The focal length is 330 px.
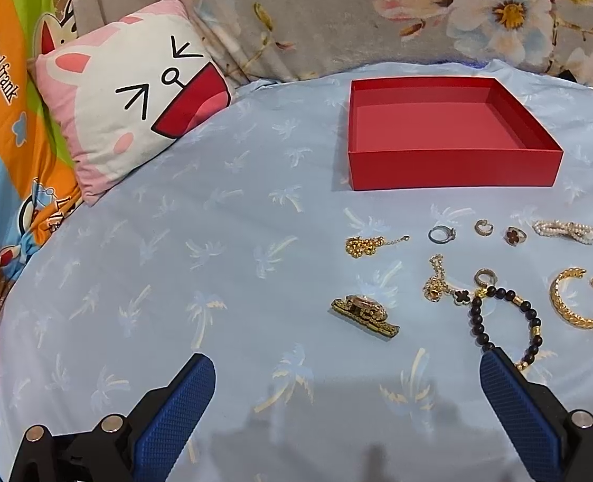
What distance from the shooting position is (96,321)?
0.960 ft

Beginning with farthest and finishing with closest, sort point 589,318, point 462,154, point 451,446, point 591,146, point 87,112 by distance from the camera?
point 87,112
point 591,146
point 462,154
point 589,318
point 451,446

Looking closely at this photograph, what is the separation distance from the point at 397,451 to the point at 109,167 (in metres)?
0.568

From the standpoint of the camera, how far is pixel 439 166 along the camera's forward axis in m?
0.302

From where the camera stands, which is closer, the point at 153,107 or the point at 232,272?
the point at 232,272

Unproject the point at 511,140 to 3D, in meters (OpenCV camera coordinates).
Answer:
(0.287, -0.143, 0.359)

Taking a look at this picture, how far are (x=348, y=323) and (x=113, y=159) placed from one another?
1.587ft

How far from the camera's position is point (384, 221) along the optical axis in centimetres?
30.2

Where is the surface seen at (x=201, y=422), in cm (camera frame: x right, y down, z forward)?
(-7.2, 12.6, 20.0)

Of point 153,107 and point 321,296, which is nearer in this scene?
point 321,296

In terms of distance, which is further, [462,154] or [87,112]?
[87,112]

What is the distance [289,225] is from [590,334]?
11.54 inches

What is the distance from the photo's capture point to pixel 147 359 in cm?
24.7

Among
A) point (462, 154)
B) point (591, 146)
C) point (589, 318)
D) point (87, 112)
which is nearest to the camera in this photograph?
point (589, 318)

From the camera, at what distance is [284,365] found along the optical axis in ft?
0.721

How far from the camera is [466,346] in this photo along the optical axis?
0.638 ft

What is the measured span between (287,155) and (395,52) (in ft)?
1.160

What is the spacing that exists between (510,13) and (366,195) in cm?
49.3

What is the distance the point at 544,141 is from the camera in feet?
0.952

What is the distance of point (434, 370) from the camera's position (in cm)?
19.0

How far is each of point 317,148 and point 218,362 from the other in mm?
307

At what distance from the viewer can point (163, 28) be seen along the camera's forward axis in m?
0.505

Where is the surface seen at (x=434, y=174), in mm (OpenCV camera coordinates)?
(141, -71, 311)
